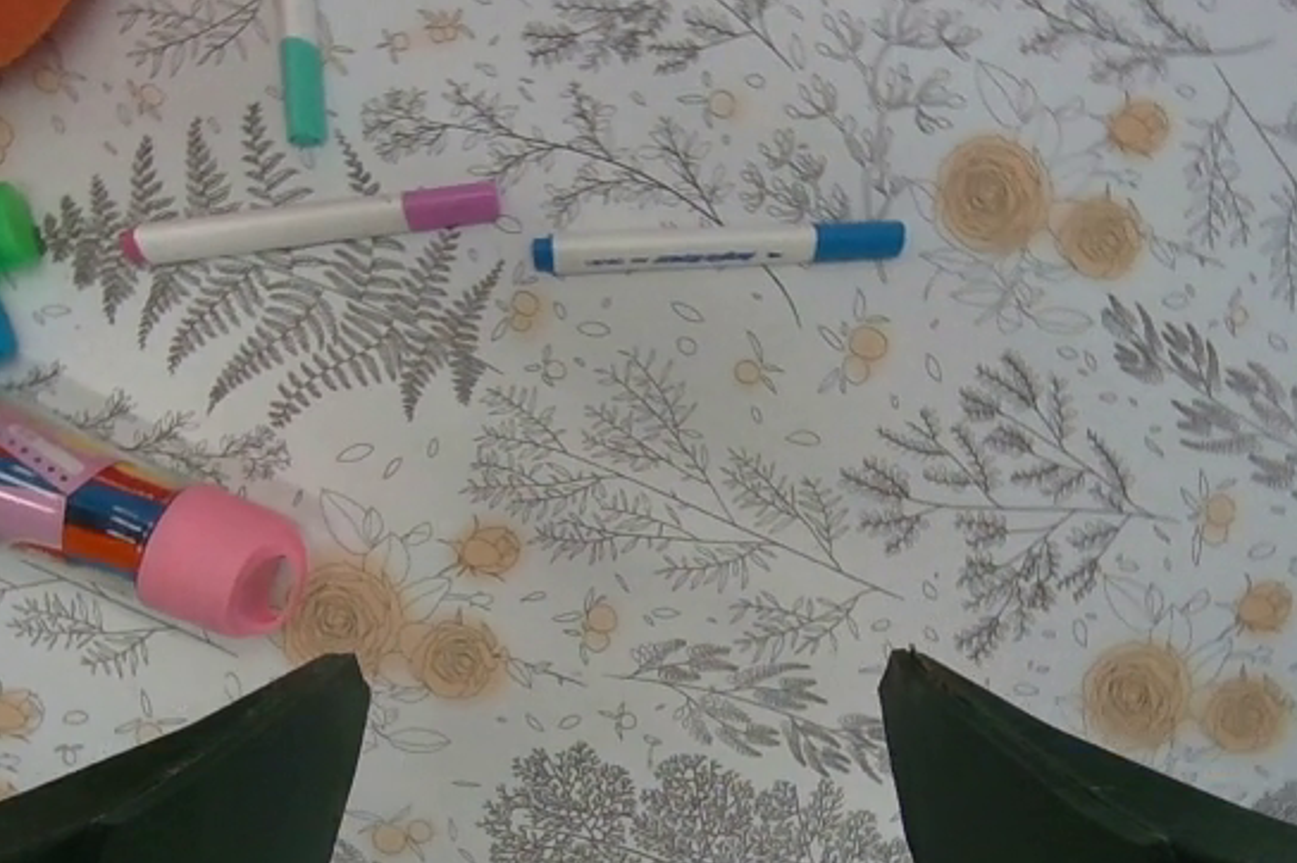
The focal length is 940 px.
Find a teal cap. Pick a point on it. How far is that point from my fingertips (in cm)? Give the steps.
Where the fingertips would meet: pixel (621, 674), depth ≈ 14.9 cm
Teal cap: pixel (299, 53), depth ≈ 29.9 cm
Forward = object depth - fingertip depth = 29.9 - 14.9 = 15.0 cm
Right of the fingertips ≈ -10.5 cm
Down from the fingertips ≈ -18.0 cm
Straight-line distance = √(forward² + right² + down²) = √(15.0² + (-10.5)² + (-18.0)²) = 25.7 cm
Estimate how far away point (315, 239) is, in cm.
30.8
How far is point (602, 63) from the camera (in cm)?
31.0
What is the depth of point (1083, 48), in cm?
31.5
